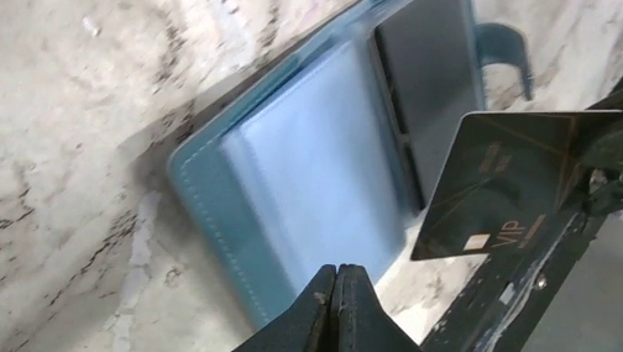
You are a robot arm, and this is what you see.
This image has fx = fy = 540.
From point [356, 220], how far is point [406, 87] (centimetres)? about 5.5cm
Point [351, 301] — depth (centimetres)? about 10.9cm
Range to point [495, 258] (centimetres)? about 32.8cm
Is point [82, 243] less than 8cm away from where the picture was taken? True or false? false
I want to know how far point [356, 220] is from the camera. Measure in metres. about 0.201m
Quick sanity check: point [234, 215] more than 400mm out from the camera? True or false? false
